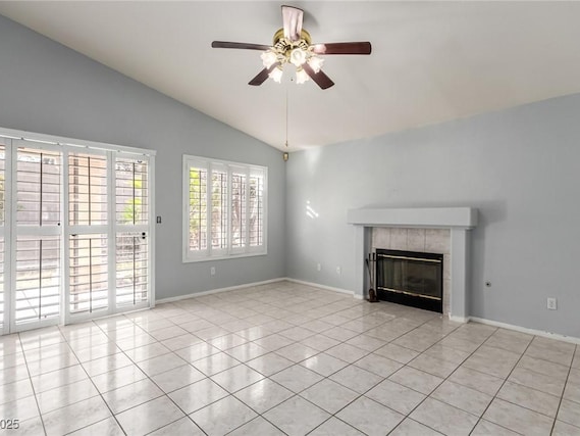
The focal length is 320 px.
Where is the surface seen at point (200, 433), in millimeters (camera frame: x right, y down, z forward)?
(-565, 1354, 1992)

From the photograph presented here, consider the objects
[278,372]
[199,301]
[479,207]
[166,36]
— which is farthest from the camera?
[199,301]

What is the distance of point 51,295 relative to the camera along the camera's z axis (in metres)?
3.83

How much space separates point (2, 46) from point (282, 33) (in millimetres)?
3249

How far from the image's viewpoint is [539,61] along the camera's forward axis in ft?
9.82

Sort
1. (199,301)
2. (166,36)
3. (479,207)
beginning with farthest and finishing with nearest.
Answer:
(199,301) → (479,207) → (166,36)

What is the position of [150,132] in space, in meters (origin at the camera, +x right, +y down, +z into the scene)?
(-2.07, -1.27, 4.68)

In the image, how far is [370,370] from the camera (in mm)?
2810

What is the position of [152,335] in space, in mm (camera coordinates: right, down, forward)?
(-1563, 1332, 3591)

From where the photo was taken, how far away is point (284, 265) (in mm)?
6644

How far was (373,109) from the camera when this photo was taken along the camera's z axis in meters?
4.32

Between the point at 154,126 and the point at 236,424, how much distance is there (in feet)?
13.6

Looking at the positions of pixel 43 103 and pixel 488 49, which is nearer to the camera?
pixel 488 49

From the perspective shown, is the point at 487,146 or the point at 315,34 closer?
the point at 315,34

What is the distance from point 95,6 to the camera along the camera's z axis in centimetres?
310

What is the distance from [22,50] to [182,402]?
13.8 feet

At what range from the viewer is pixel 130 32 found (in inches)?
135

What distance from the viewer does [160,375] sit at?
269cm

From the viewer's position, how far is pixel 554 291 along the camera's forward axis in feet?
11.6

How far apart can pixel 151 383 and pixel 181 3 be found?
10.9 feet

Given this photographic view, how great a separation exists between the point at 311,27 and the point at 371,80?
41.3 inches

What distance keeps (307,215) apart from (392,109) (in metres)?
2.61

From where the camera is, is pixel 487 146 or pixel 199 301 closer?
pixel 487 146
